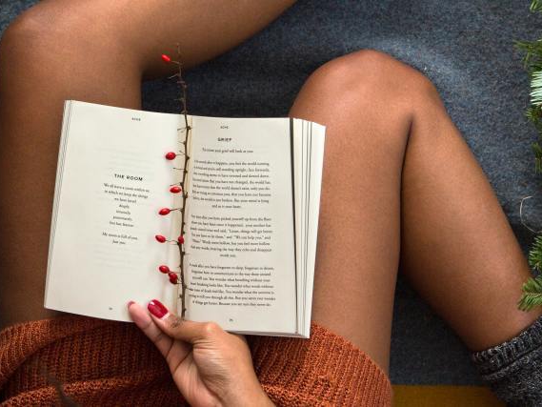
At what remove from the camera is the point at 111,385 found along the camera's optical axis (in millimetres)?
866

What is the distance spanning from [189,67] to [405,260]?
43 cm

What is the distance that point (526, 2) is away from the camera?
1.22 metres

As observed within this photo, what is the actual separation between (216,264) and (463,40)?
1.98 feet

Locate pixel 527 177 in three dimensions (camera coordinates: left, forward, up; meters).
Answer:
(-0.41, 1.20, 0.04)

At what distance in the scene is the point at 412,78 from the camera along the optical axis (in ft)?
3.48

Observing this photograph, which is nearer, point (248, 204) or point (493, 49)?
point (248, 204)

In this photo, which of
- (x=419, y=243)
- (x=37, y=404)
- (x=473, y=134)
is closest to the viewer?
(x=37, y=404)

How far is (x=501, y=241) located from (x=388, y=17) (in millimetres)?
431

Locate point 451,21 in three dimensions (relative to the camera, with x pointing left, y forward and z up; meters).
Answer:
(-0.30, 1.22, 0.30)

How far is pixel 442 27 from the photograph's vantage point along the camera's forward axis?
47.8 inches

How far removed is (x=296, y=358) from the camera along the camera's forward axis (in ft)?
2.93

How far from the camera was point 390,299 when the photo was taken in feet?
3.22

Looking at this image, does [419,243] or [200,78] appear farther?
[200,78]

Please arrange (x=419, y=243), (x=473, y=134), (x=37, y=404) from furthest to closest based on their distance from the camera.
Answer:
(x=473, y=134) > (x=419, y=243) > (x=37, y=404)

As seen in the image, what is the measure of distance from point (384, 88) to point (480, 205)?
21cm

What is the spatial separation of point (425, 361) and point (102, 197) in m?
0.65

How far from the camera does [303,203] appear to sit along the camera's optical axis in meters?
0.90

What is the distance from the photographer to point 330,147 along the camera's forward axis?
95 cm

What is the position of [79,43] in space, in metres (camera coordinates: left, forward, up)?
(0.25, 0.91, 0.21)

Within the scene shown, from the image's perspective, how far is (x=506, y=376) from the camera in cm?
102

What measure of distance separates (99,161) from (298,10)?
496 mm

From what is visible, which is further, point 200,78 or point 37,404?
point 200,78
